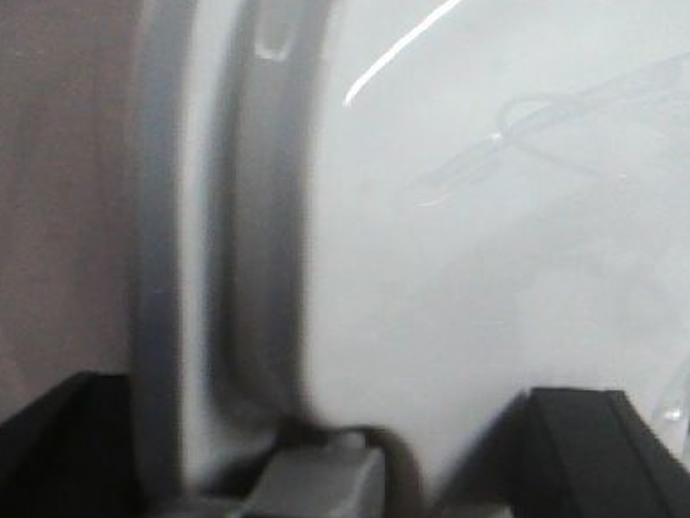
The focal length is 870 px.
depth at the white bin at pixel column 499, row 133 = 9.4 centimeters
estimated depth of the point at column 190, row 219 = 8.4 centimeters
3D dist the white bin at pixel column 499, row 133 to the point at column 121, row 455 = 5.2 centimeters
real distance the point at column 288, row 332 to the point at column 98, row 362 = 3.0 centimeters
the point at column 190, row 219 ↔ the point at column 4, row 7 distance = 4.8 centimeters
